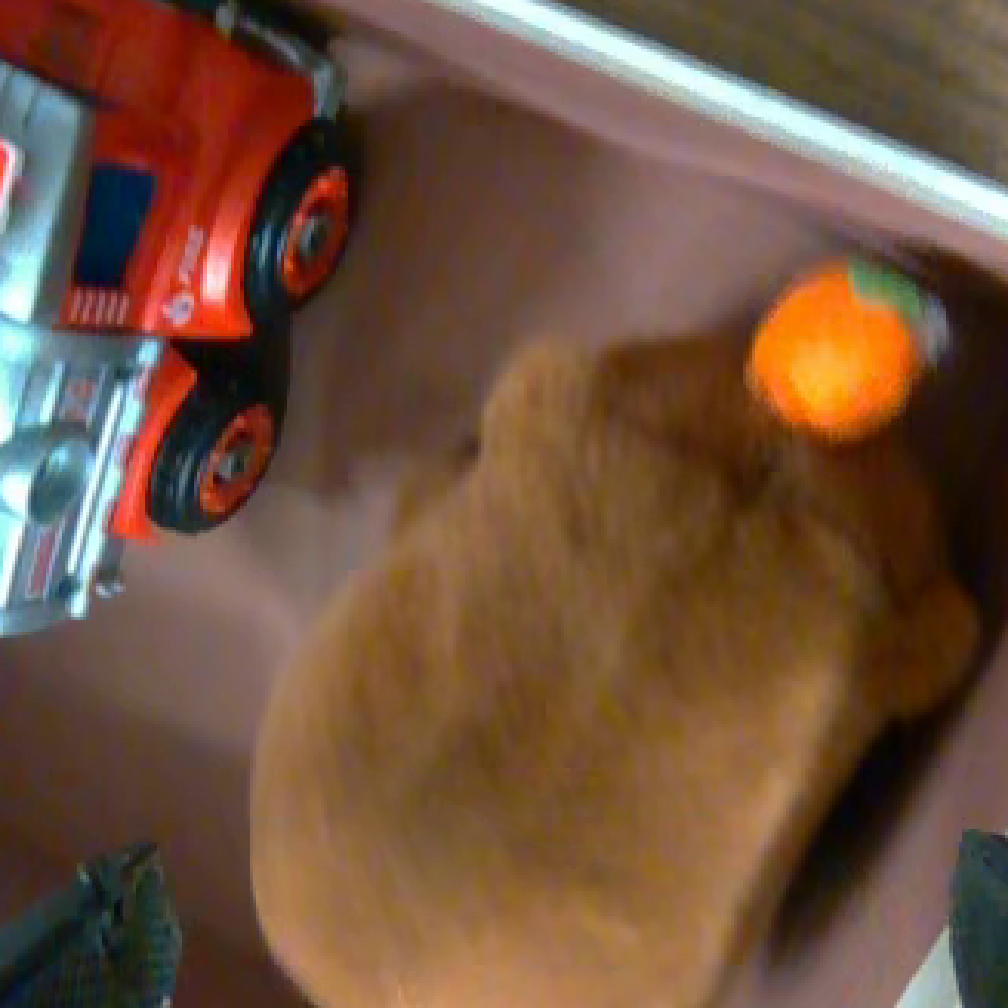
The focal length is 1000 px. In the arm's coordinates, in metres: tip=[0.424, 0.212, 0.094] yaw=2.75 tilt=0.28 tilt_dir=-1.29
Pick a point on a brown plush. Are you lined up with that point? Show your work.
Brown plush: at (596, 685)
Going straight down, the gripper lands at: (576, 771)
Gap right in the picture ~ 0.002 m
Gap up in the picture ~ 0.011 m
Picture right, in the arm's axes = (cos(yaw), sin(yaw)) = (cos(2.75), sin(2.75)) = (-0.924, 0.382)
Picture up, in the arm's axes = (-sin(yaw), cos(yaw)) = (-0.382, -0.924)
Move = gap right * picture right + gap up * picture up = 0.002 * (-0.924, 0.382) + 0.011 * (-0.382, -0.924) = (-0.006, -0.009) m
Goal = tip + move = (0.424, 0.212) + (-0.006, -0.009) = (0.418, 0.203) m
Length of the move = sqrt((-0.006)**2 + (-0.009)**2) = 0.011 m
Lined up (within 0.02 m)? 0.011 < 0.02, so yes
